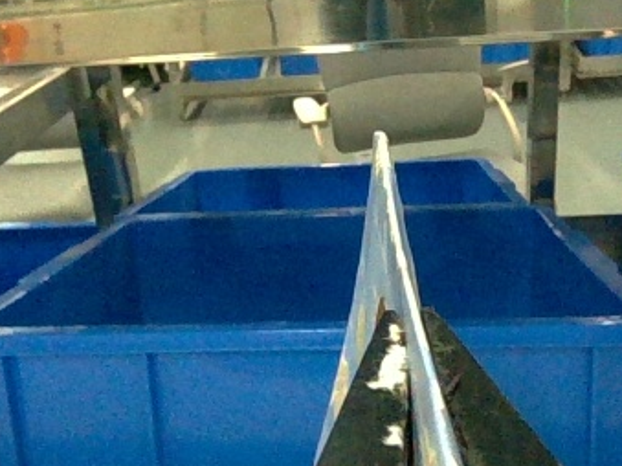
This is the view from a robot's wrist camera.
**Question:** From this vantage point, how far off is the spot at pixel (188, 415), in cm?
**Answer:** 50.5 centimetres from the camera.

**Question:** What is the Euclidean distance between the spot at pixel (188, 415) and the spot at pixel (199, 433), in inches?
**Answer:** They're about 0.6 inches apart.

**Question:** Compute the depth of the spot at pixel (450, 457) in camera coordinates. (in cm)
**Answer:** It's 7.8 centimetres away.

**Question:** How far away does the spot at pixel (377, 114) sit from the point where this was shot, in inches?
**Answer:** Close to 70.0 inches.

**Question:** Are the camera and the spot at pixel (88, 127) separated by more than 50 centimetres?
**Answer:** Yes

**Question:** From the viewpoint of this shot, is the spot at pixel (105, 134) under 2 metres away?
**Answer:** Yes

